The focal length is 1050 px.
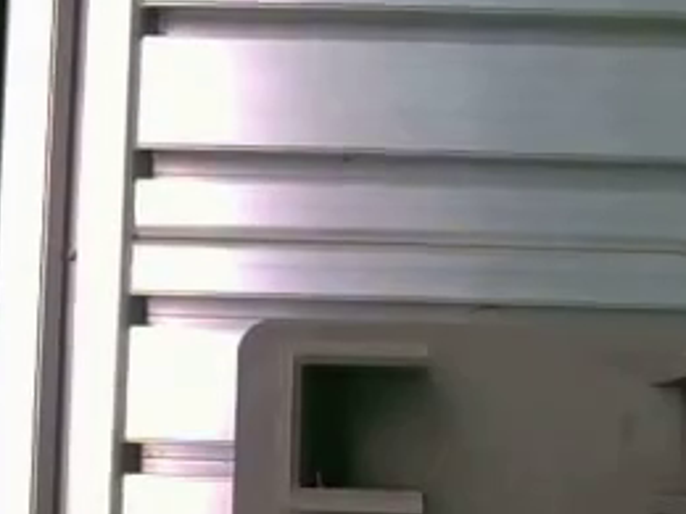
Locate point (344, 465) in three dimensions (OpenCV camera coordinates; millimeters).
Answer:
(0, 54, 269)

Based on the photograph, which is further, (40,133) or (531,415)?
(40,133)

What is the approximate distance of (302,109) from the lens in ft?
0.961

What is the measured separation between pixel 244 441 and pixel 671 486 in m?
0.112

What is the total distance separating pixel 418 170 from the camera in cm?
29.1

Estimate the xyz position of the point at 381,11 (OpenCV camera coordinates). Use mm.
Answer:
(10, -66, 298)

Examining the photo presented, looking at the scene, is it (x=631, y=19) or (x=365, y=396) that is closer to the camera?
(x=365, y=396)

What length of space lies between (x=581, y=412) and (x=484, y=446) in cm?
2.7

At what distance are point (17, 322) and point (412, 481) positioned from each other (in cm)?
11.5

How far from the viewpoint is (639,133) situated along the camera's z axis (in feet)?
0.948

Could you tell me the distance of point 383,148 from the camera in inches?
11.44

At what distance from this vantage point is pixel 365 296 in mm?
283

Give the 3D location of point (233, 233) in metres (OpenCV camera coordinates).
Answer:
(-0.030, -0.006, 0.290)

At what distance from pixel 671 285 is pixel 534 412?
0.051m

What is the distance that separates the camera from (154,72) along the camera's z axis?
29.6cm

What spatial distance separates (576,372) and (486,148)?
0.065m

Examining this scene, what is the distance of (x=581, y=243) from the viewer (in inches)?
11.22

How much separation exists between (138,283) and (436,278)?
0.081 metres

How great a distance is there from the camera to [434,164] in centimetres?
29.1

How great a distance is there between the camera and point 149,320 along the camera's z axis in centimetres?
28.8
